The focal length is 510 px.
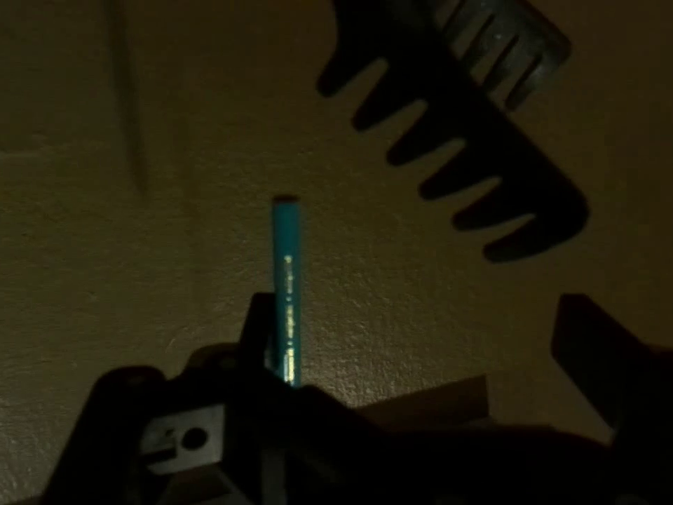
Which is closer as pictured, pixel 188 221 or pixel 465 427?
pixel 188 221

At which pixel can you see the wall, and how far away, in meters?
(39, 245), 0.258 meters

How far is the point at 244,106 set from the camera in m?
0.269

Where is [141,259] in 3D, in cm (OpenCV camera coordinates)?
(-10.6, 0.4, 27.5)

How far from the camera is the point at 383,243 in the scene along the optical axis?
0.317 m

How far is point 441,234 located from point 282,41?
0.150 metres

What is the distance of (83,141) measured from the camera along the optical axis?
250mm

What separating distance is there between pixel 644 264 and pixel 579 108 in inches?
5.31

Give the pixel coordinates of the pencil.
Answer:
[287,287]

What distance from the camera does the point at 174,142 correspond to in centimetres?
26.3

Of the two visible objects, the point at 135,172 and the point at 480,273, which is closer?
the point at 135,172

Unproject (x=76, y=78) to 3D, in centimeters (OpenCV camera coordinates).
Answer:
(-12.5, -8.3, 24.2)

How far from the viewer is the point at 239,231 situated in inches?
11.32

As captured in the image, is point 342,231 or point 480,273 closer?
point 342,231

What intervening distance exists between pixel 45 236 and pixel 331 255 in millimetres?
155

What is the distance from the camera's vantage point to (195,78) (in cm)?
25.8

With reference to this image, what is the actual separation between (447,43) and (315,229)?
0.633 feet

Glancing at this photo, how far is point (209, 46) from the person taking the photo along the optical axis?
25.6 centimetres

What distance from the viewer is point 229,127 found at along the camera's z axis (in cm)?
27.0
